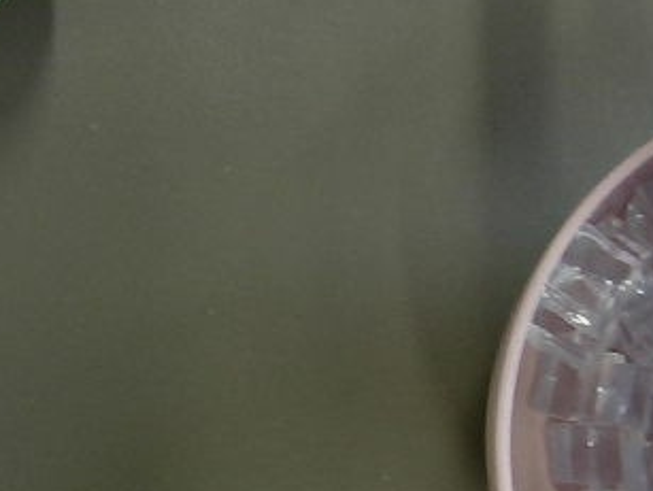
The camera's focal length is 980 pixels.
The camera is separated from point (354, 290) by 35.3 cm.
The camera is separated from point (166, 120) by 35.5 cm.
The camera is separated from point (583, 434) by 32.6 cm.
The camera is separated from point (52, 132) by 35.0 cm.
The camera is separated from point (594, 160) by 36.9 cm.
